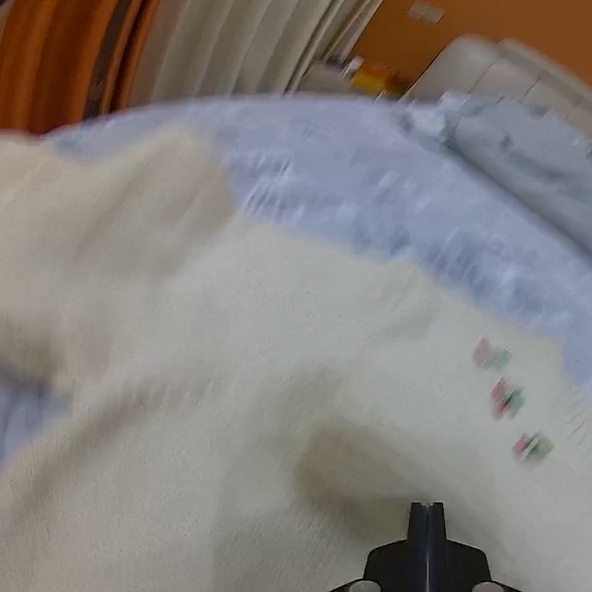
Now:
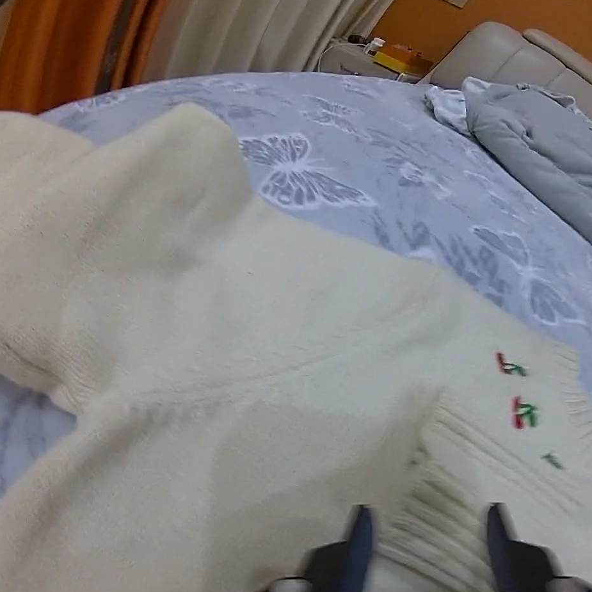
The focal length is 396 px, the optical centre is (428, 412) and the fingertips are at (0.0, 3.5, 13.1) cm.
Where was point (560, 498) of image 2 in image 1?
[549, 484]
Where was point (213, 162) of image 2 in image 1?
[199, 178]
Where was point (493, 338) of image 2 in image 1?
[473, 330]
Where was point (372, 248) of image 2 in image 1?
[353, 248]
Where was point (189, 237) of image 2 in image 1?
[176, 244]
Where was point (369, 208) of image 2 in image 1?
[352, 215]
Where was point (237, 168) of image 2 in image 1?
[223, 182]
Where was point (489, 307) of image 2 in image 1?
[468, 302]
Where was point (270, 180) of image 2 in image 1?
[255, 192]
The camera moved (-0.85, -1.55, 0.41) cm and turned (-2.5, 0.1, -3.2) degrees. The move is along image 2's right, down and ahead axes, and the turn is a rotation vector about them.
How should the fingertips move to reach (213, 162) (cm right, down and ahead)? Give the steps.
Same point in image 1: (199, 178)
Lens distortion: too large to triangulate
Estimated depth ≈ 13.9 cm
Right of the camera ≈ -10.2 cm
Down from the camera ≈ -11.8 cm
Offset = (right, down, depth) - fingertips = (-10.2, -11.8, 13.9) - (0.0, 3.5, 13.1) = (-10.2, -15.3, 0.8) cm
If I closed now, would that point be between the fingertips? no
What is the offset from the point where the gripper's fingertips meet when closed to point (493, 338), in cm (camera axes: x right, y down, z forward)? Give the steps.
Same point in image 1: (473, 330)
Lens distortion: small
Corrected for the turn = (473, 330) rotated by (2.5, -0.1, 3.2) degrees = (478, 314)
Shift in y = 314 - 338 = -24 px
Pixels from centre = 314 - 412 = -98 px
Depth = (focal length · move down - pixels from centre · move ahead) / shift = (396 · (-1.55) - (-98) · 0.41) / (-24) = (-613.8 - (-40.18)) / (-24) = -573.62 / (-24) = 23.9 cm
Right of the camera ≈ 4.0 cm
Down from the camera ≈ -4.6 cm
Offset = (right, down, depth) - fingertips = (4.0, -4.6, 23.9) - (0.0, 3.5, 13.1) = (4.0, -8.1, 10.8) cm
If I closed now, would that point be between the fingertips? no
